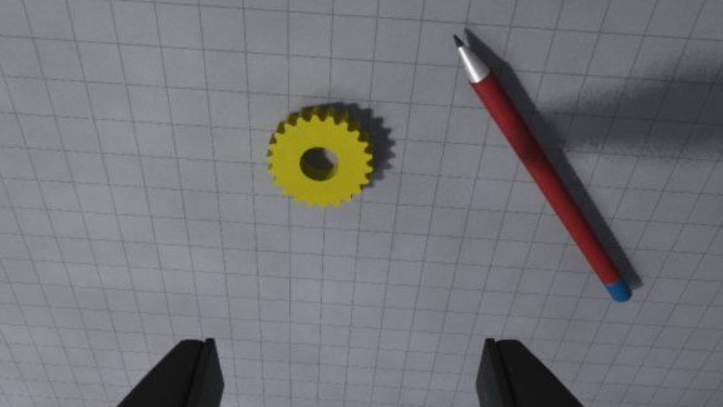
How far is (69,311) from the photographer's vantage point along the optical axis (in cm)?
25.4

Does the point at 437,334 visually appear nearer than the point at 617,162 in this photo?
No

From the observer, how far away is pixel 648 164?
0.671 feet

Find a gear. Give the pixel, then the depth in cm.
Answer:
(326, 135), 19.0 cm

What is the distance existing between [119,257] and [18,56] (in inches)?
3.62

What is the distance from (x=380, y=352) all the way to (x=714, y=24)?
192 millimetres

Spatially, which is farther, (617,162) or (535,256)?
(535,256)

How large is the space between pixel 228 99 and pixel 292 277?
0.287 ft

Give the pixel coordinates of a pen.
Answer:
[543, 172]

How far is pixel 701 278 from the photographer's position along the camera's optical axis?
236 millimetres

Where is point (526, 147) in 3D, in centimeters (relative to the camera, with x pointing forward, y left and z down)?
(19.1, -5.9, -2.0)

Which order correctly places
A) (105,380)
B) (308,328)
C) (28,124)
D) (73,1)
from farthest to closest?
(105,380), (308,328), (28,124), (73,1)

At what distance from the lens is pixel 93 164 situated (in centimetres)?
20.8

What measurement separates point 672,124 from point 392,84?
0.335ft

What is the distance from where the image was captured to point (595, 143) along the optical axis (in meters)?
0.20

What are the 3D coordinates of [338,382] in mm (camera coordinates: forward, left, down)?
(281, 12, 95)

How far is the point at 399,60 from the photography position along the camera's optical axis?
0.600 ft

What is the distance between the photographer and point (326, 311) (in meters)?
0.25

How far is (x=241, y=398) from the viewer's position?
29.1cm
